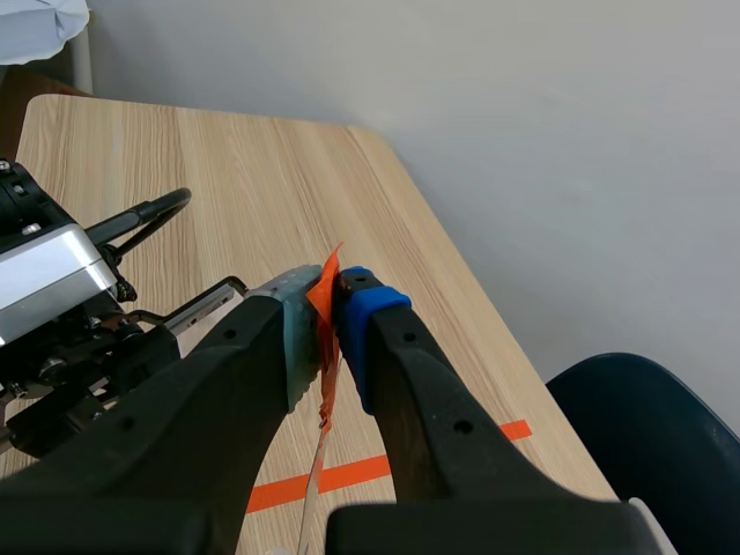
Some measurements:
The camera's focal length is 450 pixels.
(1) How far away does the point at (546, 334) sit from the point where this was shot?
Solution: Approximately 1165 mm
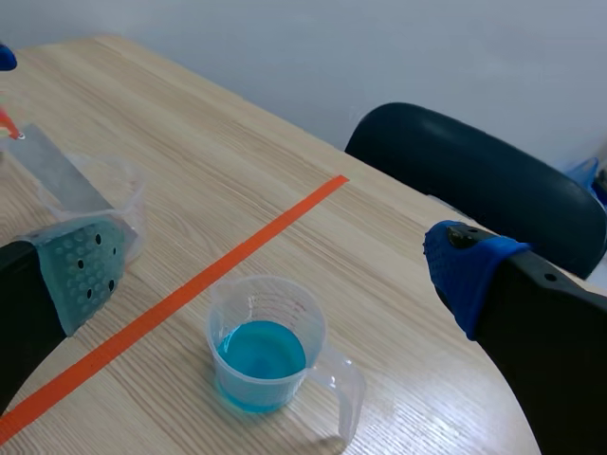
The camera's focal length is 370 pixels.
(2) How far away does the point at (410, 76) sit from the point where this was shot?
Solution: Approximately 1141 mm
